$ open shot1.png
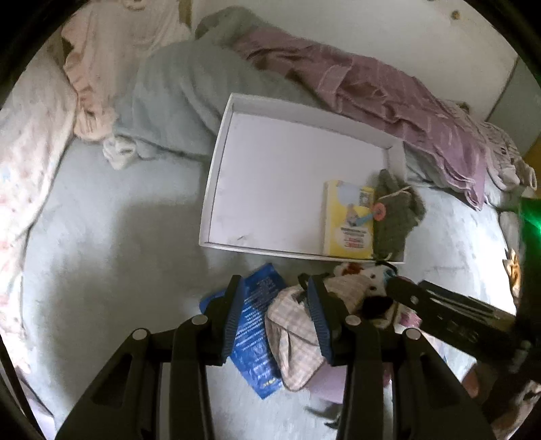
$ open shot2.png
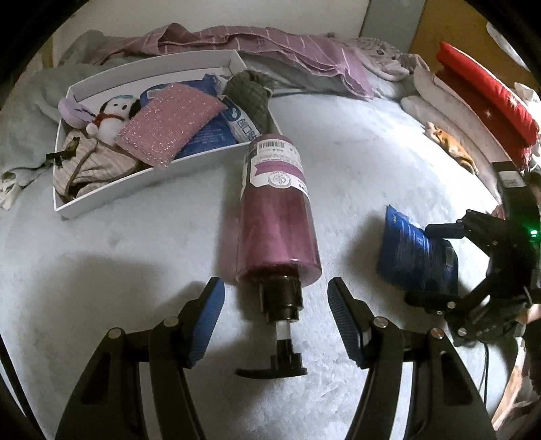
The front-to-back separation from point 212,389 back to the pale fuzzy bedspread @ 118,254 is 4cm.
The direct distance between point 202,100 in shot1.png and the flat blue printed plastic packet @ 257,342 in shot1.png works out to 31cm.
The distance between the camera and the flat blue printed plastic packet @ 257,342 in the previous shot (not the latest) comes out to 19cm.
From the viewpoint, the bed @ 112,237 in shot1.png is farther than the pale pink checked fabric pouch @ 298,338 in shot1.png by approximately 6cm.
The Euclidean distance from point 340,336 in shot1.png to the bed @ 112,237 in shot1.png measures 29cm.
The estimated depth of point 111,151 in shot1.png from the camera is 26cm.
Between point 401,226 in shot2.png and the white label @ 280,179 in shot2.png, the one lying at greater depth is point 401,226 in shot2.png.
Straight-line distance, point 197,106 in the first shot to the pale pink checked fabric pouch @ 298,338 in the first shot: 30cm.
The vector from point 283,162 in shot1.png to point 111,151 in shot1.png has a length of 30cm.
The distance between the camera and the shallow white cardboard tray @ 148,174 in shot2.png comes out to 16cm.
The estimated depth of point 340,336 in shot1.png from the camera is 7cm.
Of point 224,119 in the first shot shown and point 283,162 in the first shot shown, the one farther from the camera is point 283,162 in the first shot shown.
